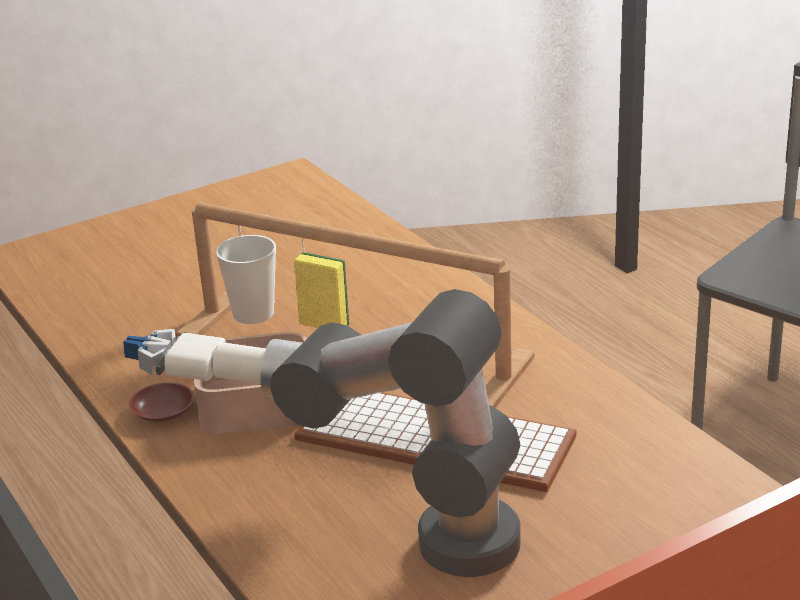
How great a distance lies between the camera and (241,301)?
2106 mm

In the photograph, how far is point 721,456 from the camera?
1862 mm

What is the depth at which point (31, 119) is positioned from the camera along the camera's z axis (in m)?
4.23

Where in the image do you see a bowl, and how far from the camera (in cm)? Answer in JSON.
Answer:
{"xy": [161, 401], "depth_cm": 203.3}

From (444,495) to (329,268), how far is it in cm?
51.7

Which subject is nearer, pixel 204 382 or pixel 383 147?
pixel 204 382

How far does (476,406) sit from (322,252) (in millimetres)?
863

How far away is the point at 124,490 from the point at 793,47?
2.38m

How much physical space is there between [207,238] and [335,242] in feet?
0.77

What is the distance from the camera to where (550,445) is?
1.87 metres

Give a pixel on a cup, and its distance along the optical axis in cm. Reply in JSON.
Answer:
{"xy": [249, 276], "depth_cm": 207.8}

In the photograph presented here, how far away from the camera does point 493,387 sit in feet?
6.59

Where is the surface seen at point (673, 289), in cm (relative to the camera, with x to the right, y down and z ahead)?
(78.4, -3.0, 408.3)

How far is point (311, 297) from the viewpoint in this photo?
2095mm

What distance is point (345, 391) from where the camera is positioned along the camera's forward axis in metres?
1.71

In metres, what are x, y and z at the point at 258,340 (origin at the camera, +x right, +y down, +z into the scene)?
(-0.204, 0.058, 2.052)

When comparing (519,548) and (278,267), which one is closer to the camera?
(519,548)

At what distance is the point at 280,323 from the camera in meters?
2.21

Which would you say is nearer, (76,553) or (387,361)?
(387,361)
